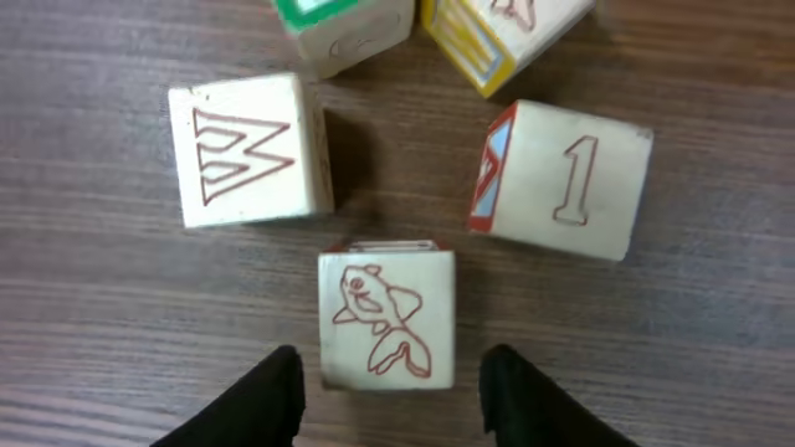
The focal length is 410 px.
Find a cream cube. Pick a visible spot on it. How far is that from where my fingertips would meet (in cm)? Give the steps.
Where the fingertips would meet: pixel (393, 367), depth: about 9.5 cm
Cream cube: pixel (564, 163), depth: about 8.6 cm
Ahead = object depth - fingertip depth = 8.6 - 9.5 = -0.9 cm
Right of the fingertips: about 3.6 cm
Down from the fingertips: about -4.7 cm
Straight-line distance = sqrt(ahead^2 + right^2 + down^2) = sqrt((-0.9)^2 + 3.6^2 + (-4.7)^2) = 6.0 cm
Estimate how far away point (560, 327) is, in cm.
11.8
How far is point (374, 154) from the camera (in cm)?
11.6
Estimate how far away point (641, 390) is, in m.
0.119
